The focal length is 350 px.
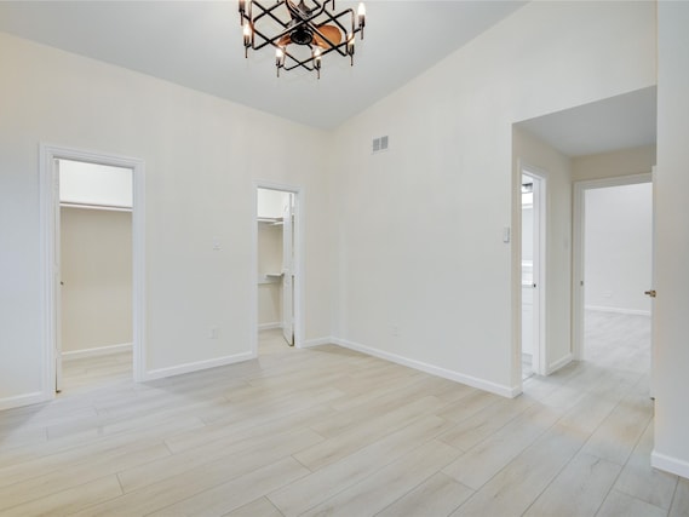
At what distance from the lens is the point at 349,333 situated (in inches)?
191

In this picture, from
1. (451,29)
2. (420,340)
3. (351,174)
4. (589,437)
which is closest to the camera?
(589,437)

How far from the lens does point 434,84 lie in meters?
3.76

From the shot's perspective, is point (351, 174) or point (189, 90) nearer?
point (189, 90)

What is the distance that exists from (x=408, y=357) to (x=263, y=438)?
209cm

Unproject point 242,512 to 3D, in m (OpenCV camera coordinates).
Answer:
(-0.51, 1.26, 1.72)

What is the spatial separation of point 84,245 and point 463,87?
15.3ft

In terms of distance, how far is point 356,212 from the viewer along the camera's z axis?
4707 mm

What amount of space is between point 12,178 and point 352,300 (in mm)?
3704

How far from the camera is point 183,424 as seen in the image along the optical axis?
2588 mm

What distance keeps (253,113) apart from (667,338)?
14.1 feet

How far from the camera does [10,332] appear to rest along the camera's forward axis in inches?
109

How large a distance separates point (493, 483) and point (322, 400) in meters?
1.49

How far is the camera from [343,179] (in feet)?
16.1

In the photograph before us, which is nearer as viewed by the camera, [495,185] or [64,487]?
[64,487]

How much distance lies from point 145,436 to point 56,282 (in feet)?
5.56

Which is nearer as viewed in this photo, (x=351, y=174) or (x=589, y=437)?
(x=589, y=437)

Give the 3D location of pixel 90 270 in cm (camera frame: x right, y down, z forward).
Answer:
(-315, 15, 419)

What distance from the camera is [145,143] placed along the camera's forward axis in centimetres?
343

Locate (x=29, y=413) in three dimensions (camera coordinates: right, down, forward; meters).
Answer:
(-2.52, 1.24, 2.69)

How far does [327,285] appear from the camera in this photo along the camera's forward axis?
16.5 ft

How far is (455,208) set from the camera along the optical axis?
358cm

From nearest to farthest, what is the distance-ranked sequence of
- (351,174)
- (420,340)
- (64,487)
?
(64,487), (420,340), (351,174)
